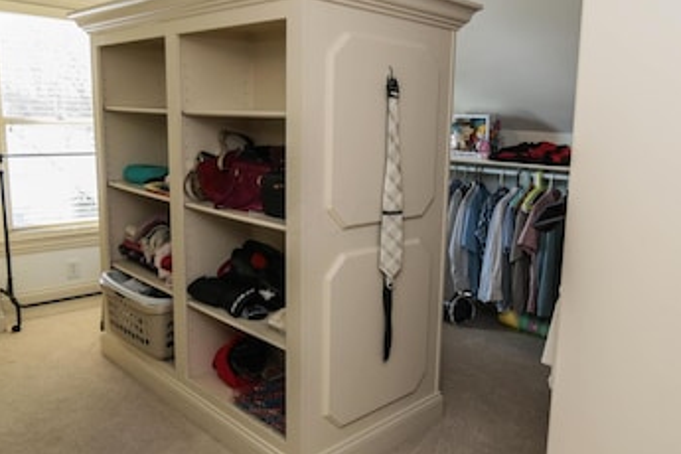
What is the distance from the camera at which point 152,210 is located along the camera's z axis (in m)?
3.60

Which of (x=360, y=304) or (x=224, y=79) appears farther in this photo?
(x=224, y=79)

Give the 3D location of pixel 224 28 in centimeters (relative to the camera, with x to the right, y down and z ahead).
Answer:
(-45, -80, 234)

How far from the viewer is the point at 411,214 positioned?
7.72 feet

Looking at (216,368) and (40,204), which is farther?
(40,204)

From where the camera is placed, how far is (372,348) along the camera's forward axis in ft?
7.65

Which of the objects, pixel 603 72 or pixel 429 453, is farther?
pixel 429 453

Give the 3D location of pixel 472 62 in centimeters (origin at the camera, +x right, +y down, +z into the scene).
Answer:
(91, -112, 375)

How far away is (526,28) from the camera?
126 inches

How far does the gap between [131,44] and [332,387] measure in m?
2.22

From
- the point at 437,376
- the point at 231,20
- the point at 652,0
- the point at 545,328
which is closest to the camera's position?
the point at 652,0

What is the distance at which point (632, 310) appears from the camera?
128 centimetres

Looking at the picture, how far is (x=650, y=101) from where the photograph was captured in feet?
3.89

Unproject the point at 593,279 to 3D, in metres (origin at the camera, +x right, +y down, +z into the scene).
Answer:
(0.63, 0.13, 1.34)

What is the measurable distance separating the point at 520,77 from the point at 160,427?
290cm

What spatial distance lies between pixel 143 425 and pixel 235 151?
4.41 feet

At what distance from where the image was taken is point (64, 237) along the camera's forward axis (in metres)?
4.22

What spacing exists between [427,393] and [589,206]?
5.23 feet

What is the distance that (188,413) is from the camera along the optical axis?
2.81 meters

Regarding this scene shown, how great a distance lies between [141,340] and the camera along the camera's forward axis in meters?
3.22

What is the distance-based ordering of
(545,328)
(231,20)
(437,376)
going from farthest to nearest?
(545,328) → (437,376) → (231,20)

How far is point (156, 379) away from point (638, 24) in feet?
8.92

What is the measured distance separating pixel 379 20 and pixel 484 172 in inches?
89.9
